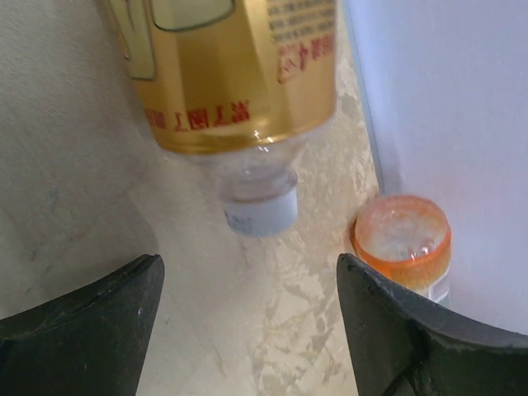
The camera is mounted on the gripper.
Q: If two balls were rolled at equal speed straight from the camera, one to the bottle @ 231,58 and one to the white cap @ 260,218, which object would be hit later, the bottle @ 231,58 or the white cap @ 260,218?
A: the white cap
Q: Of the white cap @ 260,218 and the bottle @ 231,58, is the bottle @ 231,58 the one that isn't nearer the camera?
A: no
